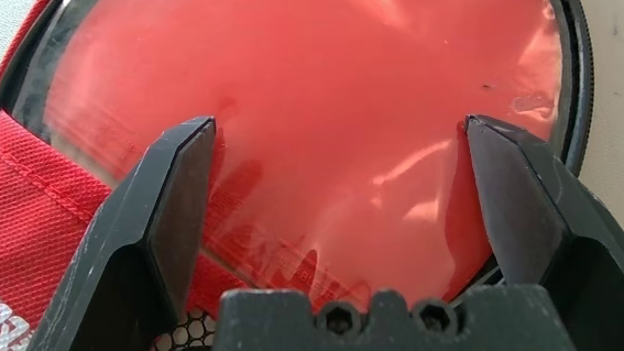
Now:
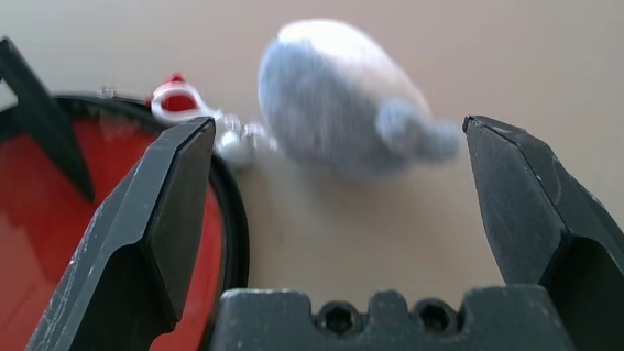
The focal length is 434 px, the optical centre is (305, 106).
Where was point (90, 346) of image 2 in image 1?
on the gripper
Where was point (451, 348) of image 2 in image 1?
on the gripper
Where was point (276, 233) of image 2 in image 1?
[618, 12]
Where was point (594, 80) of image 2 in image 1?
out of view
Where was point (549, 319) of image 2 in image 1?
on the gripper
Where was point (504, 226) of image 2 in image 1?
on the gripper
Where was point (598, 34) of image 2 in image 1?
out of view
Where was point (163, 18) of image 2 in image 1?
out of view
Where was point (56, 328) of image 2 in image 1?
on the gripper
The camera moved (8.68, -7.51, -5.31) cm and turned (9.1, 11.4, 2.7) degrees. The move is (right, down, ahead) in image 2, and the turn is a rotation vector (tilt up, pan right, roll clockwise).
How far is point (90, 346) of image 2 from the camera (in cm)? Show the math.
Same point in image 1: it moves with the camera, so can't triangulate
Depth ≈ 6.4 cm
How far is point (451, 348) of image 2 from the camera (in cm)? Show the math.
Same point in image 1: it moves with the camera, so can't triangulate
Depth ≈ 5.1 cm
